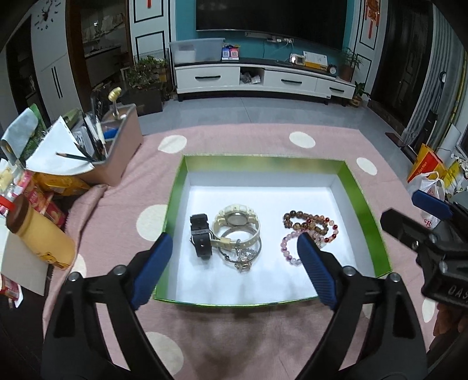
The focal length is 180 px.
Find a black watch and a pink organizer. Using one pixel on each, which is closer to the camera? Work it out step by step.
Black watch: pixel (200, 237), depth ≈ 18.9 cm
Pink organizer: pixel (117, 146), depth ≈ 30.0 cm
Comparison: 18.9 < 30.0
Answer: black watch
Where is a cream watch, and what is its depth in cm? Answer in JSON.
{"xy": [235, 222], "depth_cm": 25.3}
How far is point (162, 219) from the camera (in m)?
0.271
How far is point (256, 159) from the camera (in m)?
0.272
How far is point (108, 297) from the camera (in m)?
0.049
